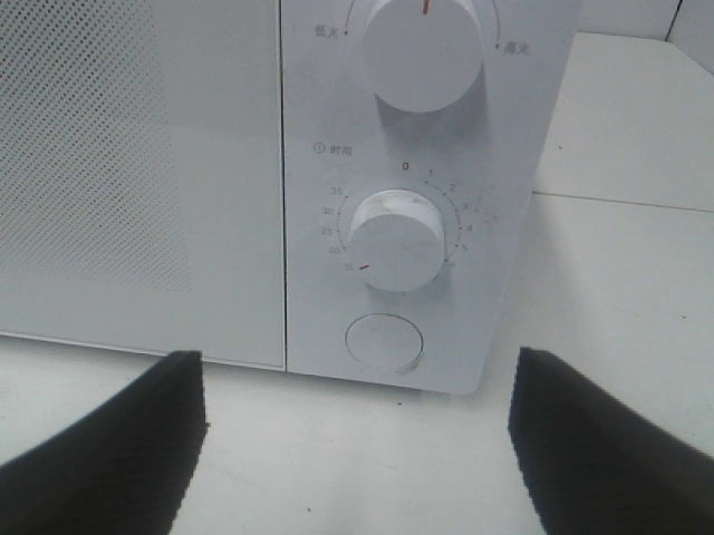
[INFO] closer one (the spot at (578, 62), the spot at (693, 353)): spot at (693, 353)
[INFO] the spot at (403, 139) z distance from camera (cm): 20.1
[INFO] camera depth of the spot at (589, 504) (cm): 8.8
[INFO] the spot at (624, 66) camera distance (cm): 83.7
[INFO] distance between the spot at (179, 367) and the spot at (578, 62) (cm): 86.9
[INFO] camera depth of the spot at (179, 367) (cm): 10.5
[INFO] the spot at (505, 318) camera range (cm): 35.0
